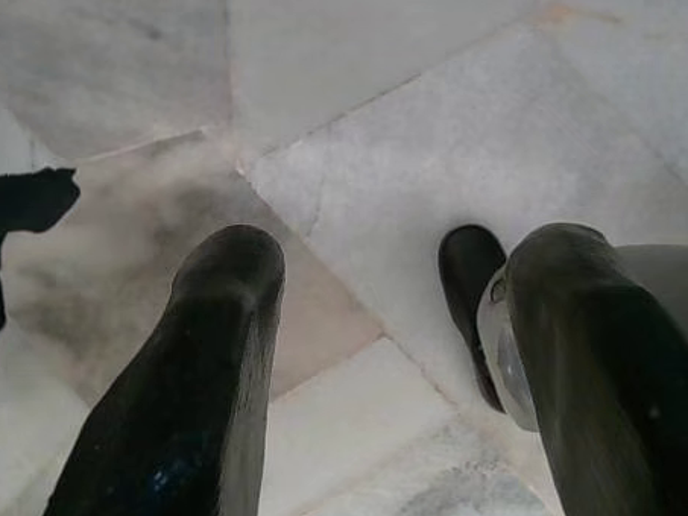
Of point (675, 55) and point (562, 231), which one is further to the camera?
point (675, 55)

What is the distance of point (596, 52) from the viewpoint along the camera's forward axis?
564 millimetres

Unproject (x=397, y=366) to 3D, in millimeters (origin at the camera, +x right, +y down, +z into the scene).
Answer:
(52, 106, 602)

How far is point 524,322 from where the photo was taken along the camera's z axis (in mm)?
95

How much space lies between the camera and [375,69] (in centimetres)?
57.9

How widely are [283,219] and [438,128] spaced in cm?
17.4

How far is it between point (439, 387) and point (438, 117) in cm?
26.2

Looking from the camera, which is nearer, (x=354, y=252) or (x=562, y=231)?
(x=562, y=231)

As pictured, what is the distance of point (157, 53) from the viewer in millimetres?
594

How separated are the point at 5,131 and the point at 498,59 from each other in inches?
19.69

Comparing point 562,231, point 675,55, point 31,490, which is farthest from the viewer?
point 31,490

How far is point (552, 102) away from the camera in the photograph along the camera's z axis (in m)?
0.570

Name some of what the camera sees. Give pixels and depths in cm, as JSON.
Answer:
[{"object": "marble floor", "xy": [470, 96], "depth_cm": 57.5}]

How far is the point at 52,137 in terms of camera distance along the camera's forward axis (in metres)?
0.613

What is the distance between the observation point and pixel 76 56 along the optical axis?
603 millimetres

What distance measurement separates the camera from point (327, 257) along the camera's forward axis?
0.598m

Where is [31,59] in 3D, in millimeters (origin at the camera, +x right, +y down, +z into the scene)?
(-317, -201, 610)

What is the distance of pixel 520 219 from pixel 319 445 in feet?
0.976
